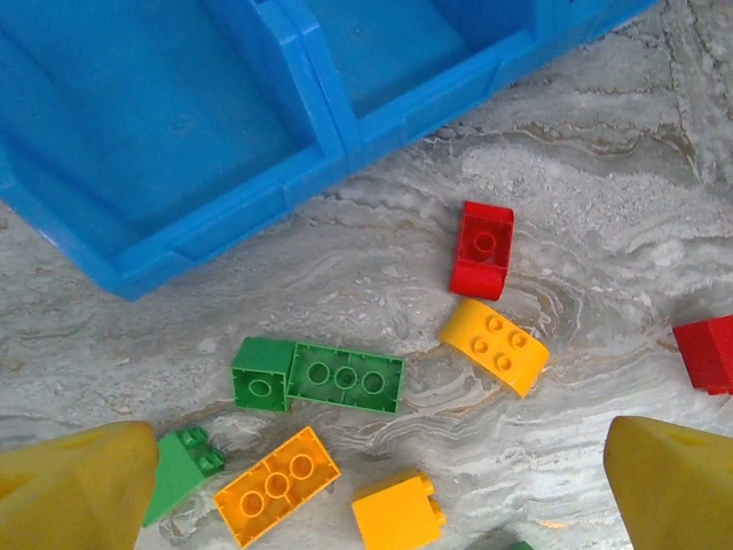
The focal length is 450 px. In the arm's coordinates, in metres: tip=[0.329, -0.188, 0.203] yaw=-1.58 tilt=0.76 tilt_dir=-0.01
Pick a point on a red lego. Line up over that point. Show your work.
Red lego: at (487, 226)
Where the gripper would land: (379, 429)
Error right in the image: about 0.068 m
Error up in the image: about 0.122 m
Image right, in the arm's axes = (cos(yaw), sin(yaw)) = (cos(-1.58), sin(-1.58)) = (-0.009, -1.000)
Image up, in the arm's axes = (-sin(yaw), cos(yaw)) = (1.000, -0.009)
Move = error right * image right + error up * image up = 0.068 * (-0.009, -1.000) + 0.122 * (1.000, -0.009) = (0.121, -0.069) m
Goal = tip + move = (0.329, -0.188) + (0.121, -0.069) = (0.450, -0.257) m
Length of the move = sqrt(0.121^2 + (-0.069)^2) = 0.139 m
Lined up before moving (within 0.02 m)? 0.139 >= 0.02, so no
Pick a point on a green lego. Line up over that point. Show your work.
Green lego: at (189, 461)
Where the gripper would land: (379, 429)
Error right in the image: about -0.101 m
Error up in the image: about -0.016 m
Image right, in the arm's axes = (cos(yaw), sin(yaw)) = (cos(-1.58), sin(-1.58)) = (-0.009, -1.000)
Image up, in the arm's axes = (-sin(yaw), cos(yaw)) = (1.000, -0.009)
Move = error right * image right + error up * image up = -0.101 * (-0.009, -1.000) + (-0.016) * (1.000, -0.009) = (-0.015, 0.101) m
Goal = tip + move = (0.329, -0.188) + (-0.015, 0.101) = (0.314, -0.087) m
Length of the move = sqrt((-0.015)^2 + 0.101^2) = 0.102 m
Lined up before moving (within 0.02 m)? 0.102 >= 0.02, so no
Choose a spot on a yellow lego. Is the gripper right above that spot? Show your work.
Yellow lego: at (477, 331)
Where the gripper would land: (379, 429)
Error right in the image: about 0.057 m
Error up in the image: about 0.056 m
Image right, in the arm's axes = (cos(yaw), sin(yaw)) = (cos(-1.58), sin(-1.58)) = (-0.009, -1.000)
Image up, in the arm's axes = (-sin(yaw), cos(yaw)) = (1.000, -0.009)
Move = error right * image right + error up * image up = 0.057 * (-0.009, -1.000) + 0.056 * (1.000, -0.009) = (0.055, -0.058) m
Goal = tip + move = (0.329, -0.188) + (0.055, -0.058) = (0.384, -0.246) m
Length of the move = sqrt(0.055^2 + (-0.058)^2) = 0.080 m
Lined up (within 0.02 m)? 0.080 >= 0.02, so no
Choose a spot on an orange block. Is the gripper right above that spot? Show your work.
Orange block: at (299, 469)
Where the gripper would land: (379, 429)
Error right in the image: about -0.045 m
Error up in the image: about -0.020 m
Image right, in the arm's axes = (cos(yaw), sin(yaw)) = (cos(-1.58), sin(-1.58)) = (-0.009, -1.000)
Image up, in the arm's axes = (-sin(yaw), cos(yaw)) = (1.000, -0.009)
Move = error right * image right + error up * image up = -0.045 * (-0.009, -1.000) + (-0.020) * (1.000, -0.009) = (-0.020, 0.045) m
Goal = tip + move = (0.329, -0.188) + (-0.020, 0.045) = (0.309, -0.143) m
Length of the move = sqrt((-0.020)^2 + 0.045^2) = 0.049 m
Lined up (within 0.02 m)? 0.049 >= 0.02, so no
